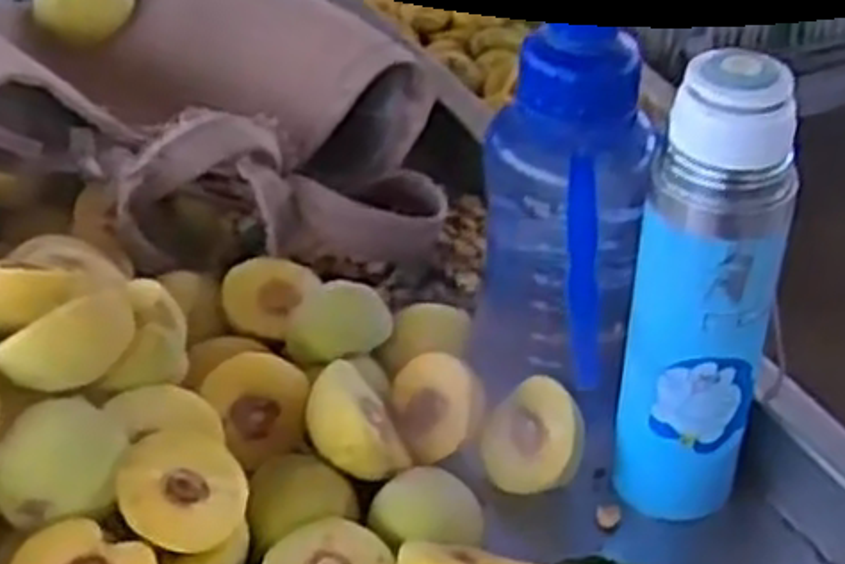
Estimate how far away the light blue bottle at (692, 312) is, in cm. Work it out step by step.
Edges: (752, 50), (654, 518)
Actual size ≈ 22.7 cm
Size in the image = √((752 - 654)² + (518 - 50)²) = 478 px
Focal length ≈ 1220 px
Distance = focal length × actual size / size in the image = 1220 × 22.7 / 478 = 57.9 cm
